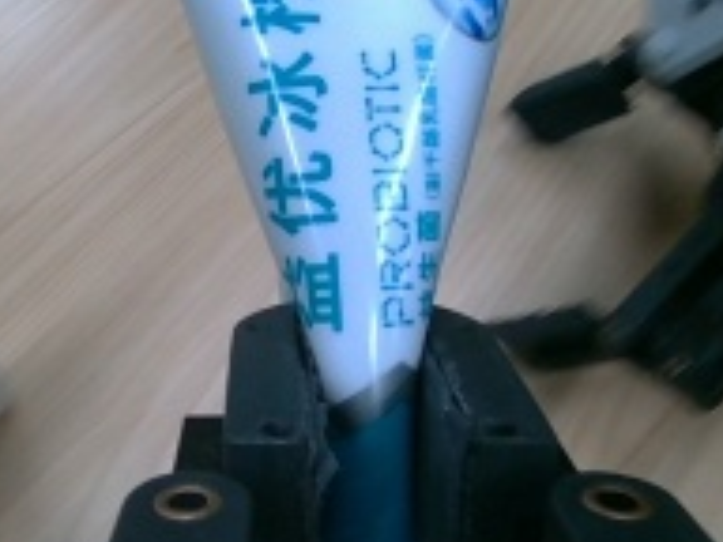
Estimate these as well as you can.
Camera-to-point at column 246, row 472 range? Measure in millimetres. Roughly is fine. Number only.
75
Please tell me the depth of the point at column 58, row 472 as seen from the camera. Measure in millimetres. Roughly is fine. Number only.
250
Need to know the nearer one: the point at column 453, row 491 or the point at column 92, row 423.
point at column 453, row 491
Where along the depth axis is the point at column 687, row 355, counting from the camera? Measure in millimetres. Roughly is fine. Number only.
229
